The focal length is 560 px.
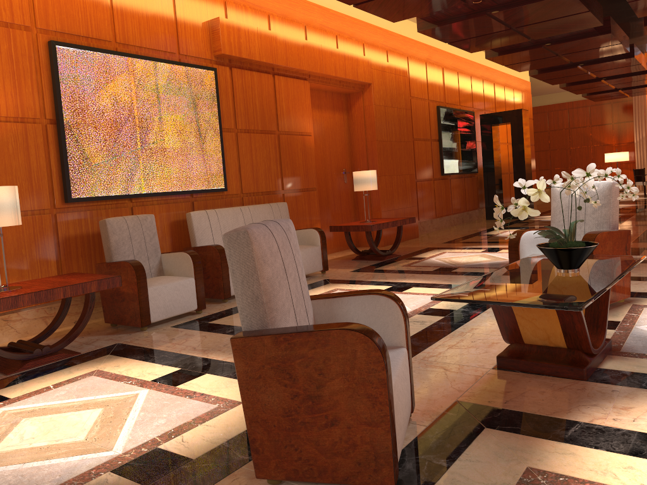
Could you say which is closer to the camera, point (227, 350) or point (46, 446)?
point (46, 446)

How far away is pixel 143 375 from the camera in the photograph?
3.52 meters

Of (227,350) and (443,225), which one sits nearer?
(227,350)

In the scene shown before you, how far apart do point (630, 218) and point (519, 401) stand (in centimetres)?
973

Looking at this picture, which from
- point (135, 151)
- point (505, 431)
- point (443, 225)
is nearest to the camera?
point (505, 431)

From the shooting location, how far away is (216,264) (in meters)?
5.62

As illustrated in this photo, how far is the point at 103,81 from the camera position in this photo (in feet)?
17.7

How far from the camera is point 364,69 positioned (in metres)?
9.10

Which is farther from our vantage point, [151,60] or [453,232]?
[453,232]

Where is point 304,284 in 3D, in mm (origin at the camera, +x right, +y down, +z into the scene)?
(-83, 286, 2490)

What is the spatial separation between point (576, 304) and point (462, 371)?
90 centimetres

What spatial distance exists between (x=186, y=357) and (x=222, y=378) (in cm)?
60

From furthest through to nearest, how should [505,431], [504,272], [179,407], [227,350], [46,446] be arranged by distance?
[227,350], [504,272], [179,407], [46,446], [505,431]

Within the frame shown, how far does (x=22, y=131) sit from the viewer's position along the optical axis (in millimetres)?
4812

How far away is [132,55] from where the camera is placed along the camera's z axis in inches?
223

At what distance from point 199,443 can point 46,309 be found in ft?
10.4

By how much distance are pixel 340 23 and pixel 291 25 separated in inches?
52.2

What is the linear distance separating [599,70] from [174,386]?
12938 mm

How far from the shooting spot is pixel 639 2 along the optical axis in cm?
773

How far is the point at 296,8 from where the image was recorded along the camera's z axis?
7.98 meters

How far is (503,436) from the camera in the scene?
2327 millimetres

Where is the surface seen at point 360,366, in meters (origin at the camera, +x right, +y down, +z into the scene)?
(0.13, 0.50, 1.92)

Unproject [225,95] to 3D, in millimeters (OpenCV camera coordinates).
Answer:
(-1188, -1505, 6769)
